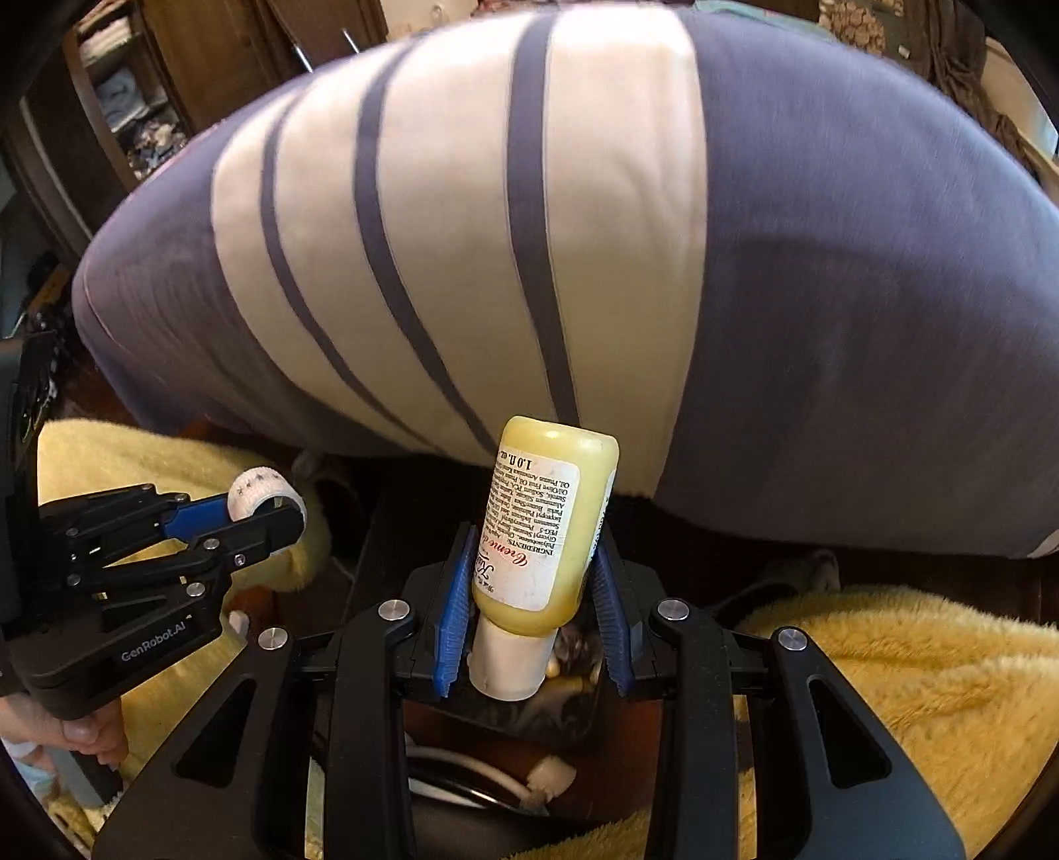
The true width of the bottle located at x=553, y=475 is 2.8 cm.
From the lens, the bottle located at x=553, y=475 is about 9.5 cm away.
